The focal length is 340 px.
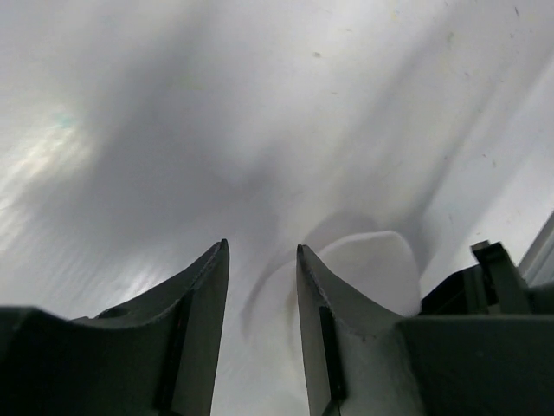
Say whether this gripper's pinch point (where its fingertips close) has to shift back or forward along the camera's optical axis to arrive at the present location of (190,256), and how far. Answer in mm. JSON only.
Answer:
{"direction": "forward", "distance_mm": 30}

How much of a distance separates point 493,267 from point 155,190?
0.581 ft

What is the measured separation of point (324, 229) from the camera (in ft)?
0.69

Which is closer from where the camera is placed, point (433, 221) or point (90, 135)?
point (90, 135)

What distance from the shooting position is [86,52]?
14.0cm

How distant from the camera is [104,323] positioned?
0.06 m

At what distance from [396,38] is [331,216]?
0.11m

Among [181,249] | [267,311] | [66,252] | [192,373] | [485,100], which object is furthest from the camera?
[485,100]

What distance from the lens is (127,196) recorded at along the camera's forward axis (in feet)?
0.52

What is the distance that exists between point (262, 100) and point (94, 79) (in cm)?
7.8

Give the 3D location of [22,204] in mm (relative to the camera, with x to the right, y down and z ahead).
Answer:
(-108, -3, 142)

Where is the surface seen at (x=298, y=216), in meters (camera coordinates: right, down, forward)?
(0.013, 0.004, 0.201)

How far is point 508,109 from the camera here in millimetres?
259

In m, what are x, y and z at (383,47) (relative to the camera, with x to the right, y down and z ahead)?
(0.063, -0.096, 0.199)

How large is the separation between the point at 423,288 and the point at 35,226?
0.26 meters

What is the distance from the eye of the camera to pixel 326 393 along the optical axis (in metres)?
0.07

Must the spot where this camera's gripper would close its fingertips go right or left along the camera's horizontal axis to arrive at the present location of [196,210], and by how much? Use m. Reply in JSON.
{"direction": "left", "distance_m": 0.035}

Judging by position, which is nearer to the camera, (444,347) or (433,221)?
(444,347)

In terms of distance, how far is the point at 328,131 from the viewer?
196mm

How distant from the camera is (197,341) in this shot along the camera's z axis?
92 mm

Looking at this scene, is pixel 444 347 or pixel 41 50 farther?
pixel 41 50

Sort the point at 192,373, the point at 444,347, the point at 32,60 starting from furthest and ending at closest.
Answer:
1. the point at 32,60
2. the point at 192,373
3. the point at 444,347

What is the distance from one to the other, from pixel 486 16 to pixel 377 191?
14.1 centimetres

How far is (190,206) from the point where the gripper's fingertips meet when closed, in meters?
0.05

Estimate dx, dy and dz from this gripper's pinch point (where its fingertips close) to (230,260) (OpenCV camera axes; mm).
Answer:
(-19, 10, 40)

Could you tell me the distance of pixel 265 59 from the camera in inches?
6.75

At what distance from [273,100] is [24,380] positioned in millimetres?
165
